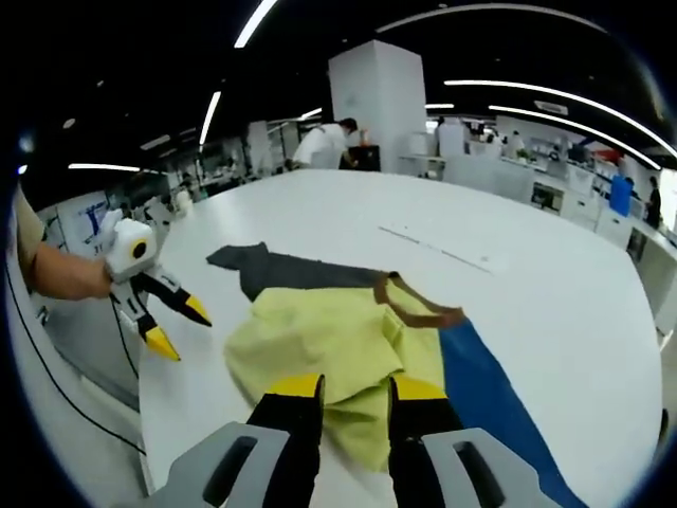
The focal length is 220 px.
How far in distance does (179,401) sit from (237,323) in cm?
14.6

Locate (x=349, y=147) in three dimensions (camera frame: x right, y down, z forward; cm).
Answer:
(1.2, -165.4, 269.3)

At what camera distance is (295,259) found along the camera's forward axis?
42.6 cm

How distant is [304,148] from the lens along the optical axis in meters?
2.003

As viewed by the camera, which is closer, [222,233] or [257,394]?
[257,394]

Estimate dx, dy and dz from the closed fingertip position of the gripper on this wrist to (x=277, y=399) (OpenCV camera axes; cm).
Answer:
(-3.9, -0.4, -5.2)

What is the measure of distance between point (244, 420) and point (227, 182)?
223.25 inches

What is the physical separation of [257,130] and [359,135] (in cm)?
343.2

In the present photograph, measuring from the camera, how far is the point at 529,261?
0.343 meters

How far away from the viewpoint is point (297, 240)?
1.670 feet

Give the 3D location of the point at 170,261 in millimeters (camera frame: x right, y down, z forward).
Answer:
(-530, -27, 515)

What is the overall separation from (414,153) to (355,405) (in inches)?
109.97

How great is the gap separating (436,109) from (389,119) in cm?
375.8

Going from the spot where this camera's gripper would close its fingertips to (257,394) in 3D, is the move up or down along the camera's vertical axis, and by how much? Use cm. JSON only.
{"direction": "down", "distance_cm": 5.2}

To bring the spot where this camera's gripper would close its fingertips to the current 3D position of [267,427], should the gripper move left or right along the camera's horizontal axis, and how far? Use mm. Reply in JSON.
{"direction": "left", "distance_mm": 39}

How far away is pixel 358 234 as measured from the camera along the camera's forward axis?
1.652 feet

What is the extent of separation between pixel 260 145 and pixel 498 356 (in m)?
6.012

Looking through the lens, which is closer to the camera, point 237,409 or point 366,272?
point 237,409

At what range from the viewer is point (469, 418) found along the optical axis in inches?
5.82

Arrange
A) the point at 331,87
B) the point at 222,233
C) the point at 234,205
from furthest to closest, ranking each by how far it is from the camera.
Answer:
1. the point at 331,87
2. the point at 234,205
3. the point at 222,233

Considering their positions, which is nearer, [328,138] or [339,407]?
[339,407]

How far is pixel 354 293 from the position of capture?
1.047ft

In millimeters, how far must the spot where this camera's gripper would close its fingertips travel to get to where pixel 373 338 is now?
46

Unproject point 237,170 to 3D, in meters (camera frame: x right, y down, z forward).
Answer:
(-2.718, -2.443, 4.613)

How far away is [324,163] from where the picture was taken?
1.729 meters

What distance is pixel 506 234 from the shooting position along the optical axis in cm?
44.8

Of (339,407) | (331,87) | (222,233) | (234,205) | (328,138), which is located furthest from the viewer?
(331,87)
